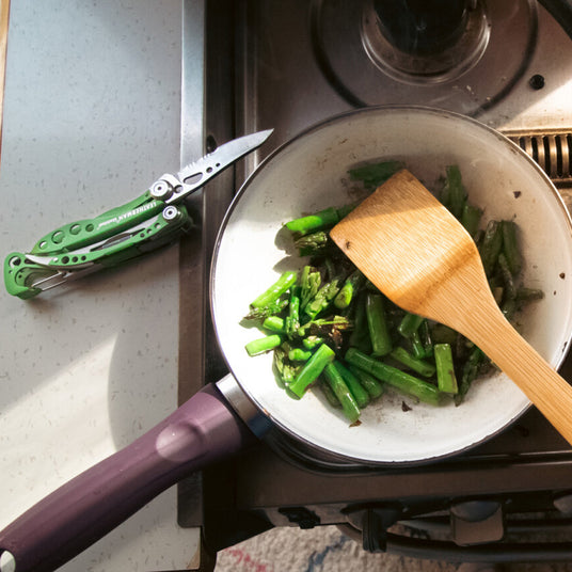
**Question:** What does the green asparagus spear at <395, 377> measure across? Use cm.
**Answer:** 1.0

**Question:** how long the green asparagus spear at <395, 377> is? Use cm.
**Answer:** 6.2

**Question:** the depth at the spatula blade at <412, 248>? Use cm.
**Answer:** 52.6

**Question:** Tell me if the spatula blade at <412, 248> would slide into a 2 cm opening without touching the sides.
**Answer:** no

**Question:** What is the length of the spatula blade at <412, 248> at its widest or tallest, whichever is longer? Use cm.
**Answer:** 8.6

